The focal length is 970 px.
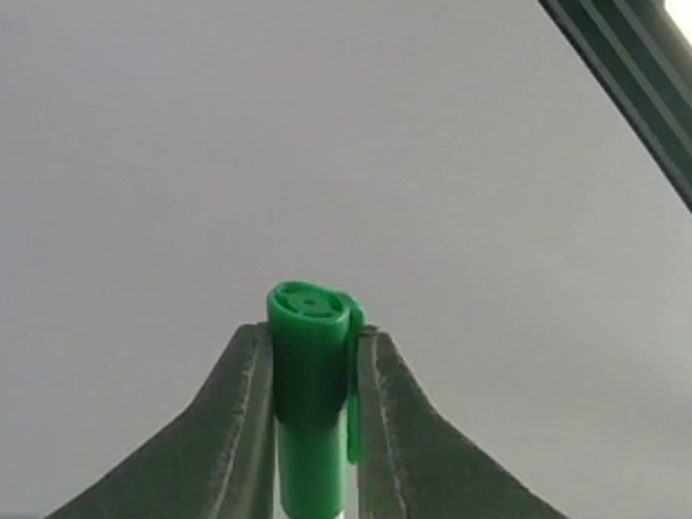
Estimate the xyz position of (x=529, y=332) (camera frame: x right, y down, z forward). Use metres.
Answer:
(0.168, 0.066, 0.889)

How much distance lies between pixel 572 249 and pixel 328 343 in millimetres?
794

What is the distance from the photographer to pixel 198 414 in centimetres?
10.5

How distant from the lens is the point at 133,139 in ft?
2.791

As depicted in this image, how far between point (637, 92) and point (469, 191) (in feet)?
7.802

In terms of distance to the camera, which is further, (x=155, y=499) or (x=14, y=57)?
(x=14, y=57)

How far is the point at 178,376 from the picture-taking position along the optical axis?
2.736ft

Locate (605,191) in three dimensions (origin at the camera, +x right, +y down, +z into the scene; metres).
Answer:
(0.246, -0.065, 0.916)

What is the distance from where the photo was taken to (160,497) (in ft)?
0.272

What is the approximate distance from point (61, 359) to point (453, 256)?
0.357m

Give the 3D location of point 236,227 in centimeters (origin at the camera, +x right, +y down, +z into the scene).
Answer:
(-9.8, -2.9, 85.7)

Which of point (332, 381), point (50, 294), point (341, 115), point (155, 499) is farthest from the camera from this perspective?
point (341, 115)

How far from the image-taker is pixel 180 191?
2.795 feet

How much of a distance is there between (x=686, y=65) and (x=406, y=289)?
7.466 ft

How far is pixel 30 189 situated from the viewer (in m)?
0.831

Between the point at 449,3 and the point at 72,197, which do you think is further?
the point at 449,3

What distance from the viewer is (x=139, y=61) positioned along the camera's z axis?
859 mm

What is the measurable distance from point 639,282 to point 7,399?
578 millimetres

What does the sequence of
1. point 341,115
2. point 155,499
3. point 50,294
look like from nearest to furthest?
point 155,499, point 50,294, point 341,115

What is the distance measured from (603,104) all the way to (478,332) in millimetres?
255

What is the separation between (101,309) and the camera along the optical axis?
83.0cm

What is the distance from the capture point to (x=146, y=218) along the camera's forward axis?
2.770 ft

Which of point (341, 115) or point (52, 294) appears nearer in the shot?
point (52, 294)
